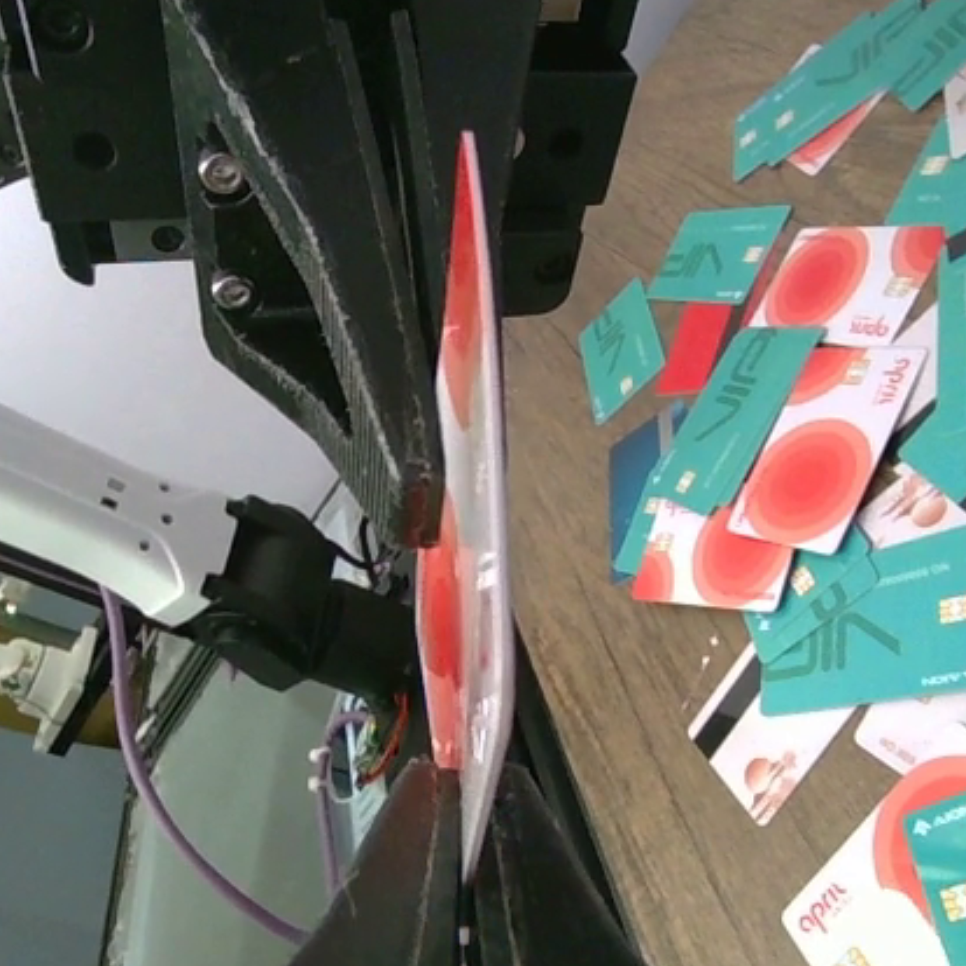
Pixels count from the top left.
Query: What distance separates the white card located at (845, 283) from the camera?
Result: About 38cm.
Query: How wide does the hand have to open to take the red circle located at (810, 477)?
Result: About 5cm.
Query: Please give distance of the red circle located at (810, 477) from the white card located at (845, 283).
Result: About 9cm.
